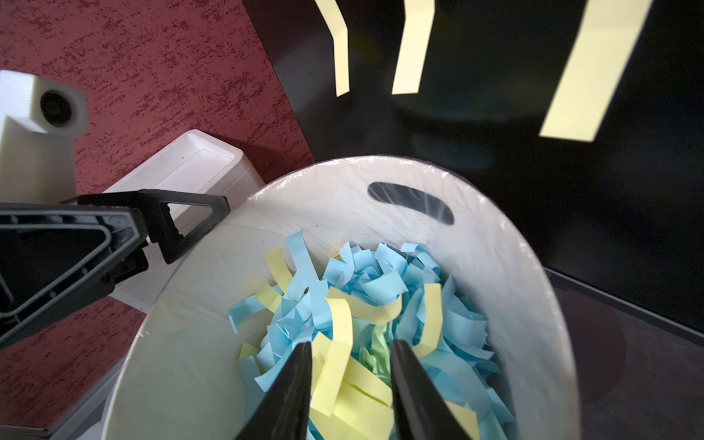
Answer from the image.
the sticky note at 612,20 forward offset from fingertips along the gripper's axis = 6 centimeters
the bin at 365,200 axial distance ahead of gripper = 18 centimeters
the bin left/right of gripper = right
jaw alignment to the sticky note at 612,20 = 11 centimeters to the right / 11 centimeters up
